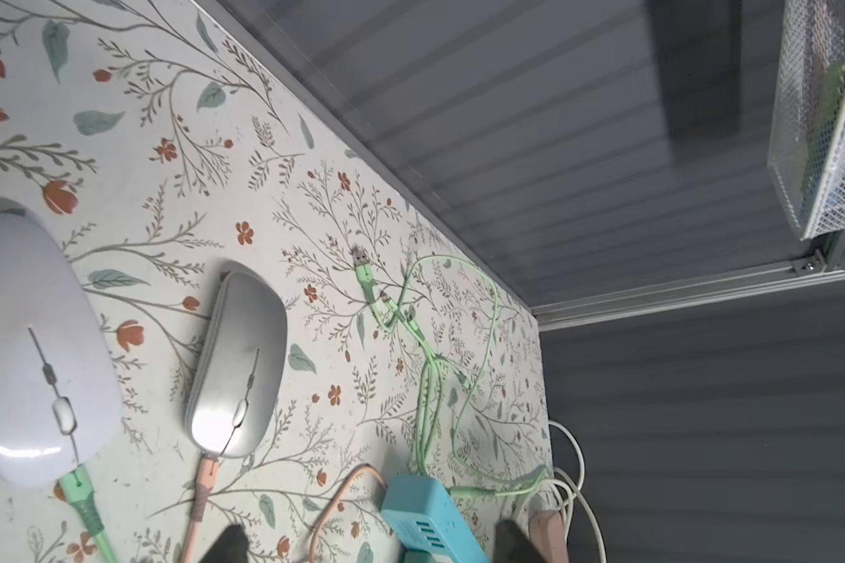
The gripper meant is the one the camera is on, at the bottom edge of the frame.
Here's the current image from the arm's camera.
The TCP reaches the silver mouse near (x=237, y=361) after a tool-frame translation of 7.8 cm left, 6.9 cm down and 15.9 cm forward.
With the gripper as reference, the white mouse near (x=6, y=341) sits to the left.
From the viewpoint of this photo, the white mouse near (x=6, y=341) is 17.9 cm away.
